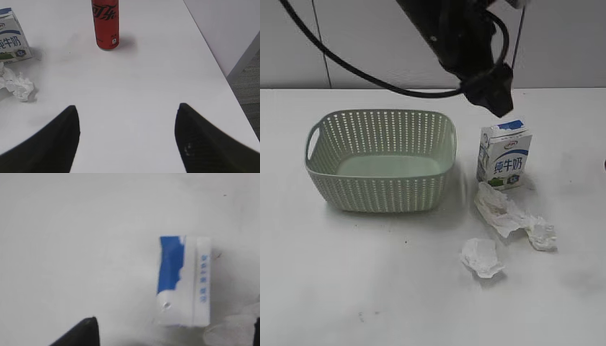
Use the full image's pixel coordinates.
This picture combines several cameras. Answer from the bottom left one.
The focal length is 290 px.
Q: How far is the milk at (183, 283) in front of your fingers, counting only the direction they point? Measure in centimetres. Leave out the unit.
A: 7.0
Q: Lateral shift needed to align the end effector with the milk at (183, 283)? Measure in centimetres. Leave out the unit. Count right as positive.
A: +0.6
